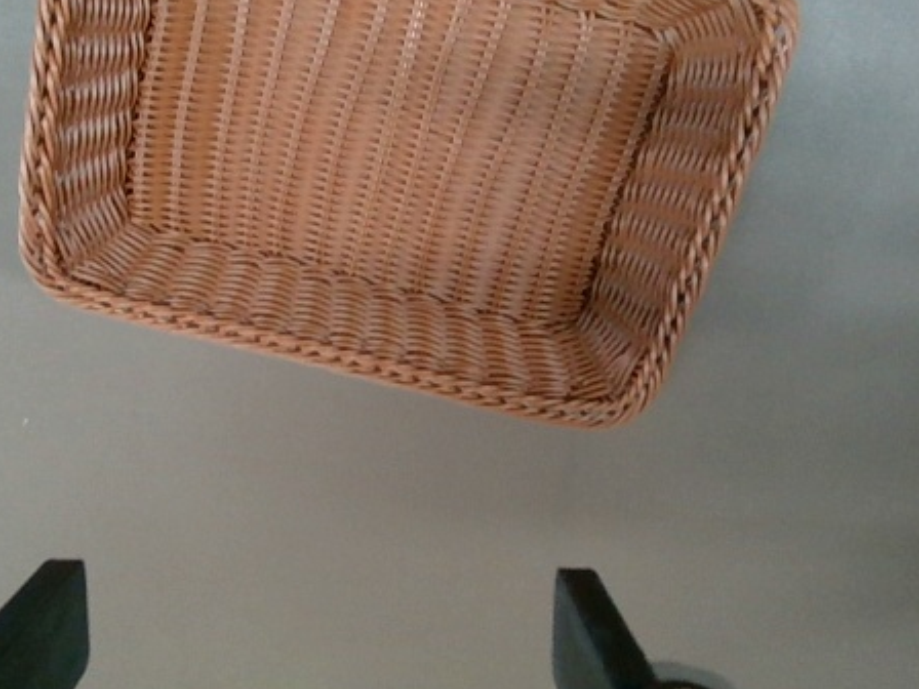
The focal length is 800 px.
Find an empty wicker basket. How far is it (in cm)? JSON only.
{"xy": [407, 128], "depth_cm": 43.7}
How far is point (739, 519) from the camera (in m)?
0.525
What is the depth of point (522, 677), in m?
0.569
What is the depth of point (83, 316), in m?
0.478
